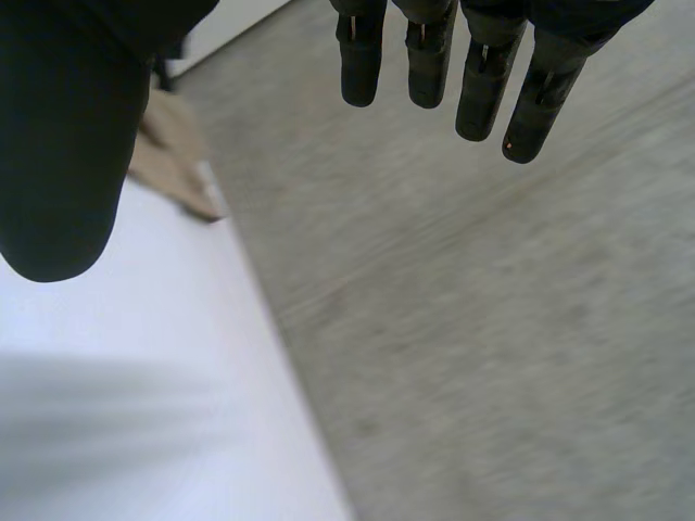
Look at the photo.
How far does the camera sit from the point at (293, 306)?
0.685 m

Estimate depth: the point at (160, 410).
0.336 m

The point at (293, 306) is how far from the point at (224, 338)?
0.196 m

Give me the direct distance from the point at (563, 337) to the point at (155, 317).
0.496 m

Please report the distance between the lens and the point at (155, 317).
0.396 m

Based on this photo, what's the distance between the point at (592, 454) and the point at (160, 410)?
0.500 m

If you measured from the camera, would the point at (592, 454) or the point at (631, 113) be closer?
the point at (592, 454)

